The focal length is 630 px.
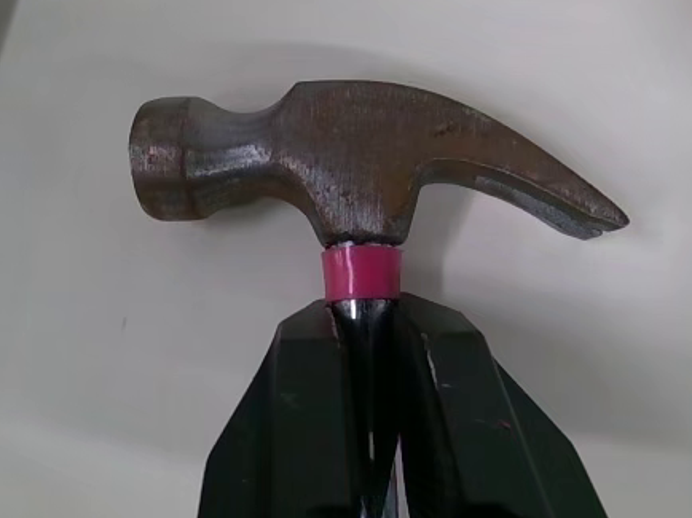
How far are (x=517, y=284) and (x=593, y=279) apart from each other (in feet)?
0.040

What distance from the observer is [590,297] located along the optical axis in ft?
0.338

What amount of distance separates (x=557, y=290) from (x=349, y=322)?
35mm

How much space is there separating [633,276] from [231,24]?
0.265 feet

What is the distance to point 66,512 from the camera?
0.344 feet

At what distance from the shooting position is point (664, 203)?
0.104m

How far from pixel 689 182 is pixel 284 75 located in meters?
0.070

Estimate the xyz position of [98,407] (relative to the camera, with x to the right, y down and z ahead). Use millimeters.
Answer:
(-44, 26, 106)

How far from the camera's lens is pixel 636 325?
0.102 m

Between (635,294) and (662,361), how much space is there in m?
0.011

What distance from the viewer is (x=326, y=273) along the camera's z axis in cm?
9.9

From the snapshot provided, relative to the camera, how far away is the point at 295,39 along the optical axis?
109mm

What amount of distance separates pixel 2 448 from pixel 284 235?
0.210 feet

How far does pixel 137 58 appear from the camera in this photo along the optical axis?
0.110m

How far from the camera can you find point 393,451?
0.307 ft

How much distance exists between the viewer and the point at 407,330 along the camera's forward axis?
0.290 feet

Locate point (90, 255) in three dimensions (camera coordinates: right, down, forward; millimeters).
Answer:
(-46, -1, 108)

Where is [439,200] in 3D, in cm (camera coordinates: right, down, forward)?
(1.5, -1.0, 10.5)
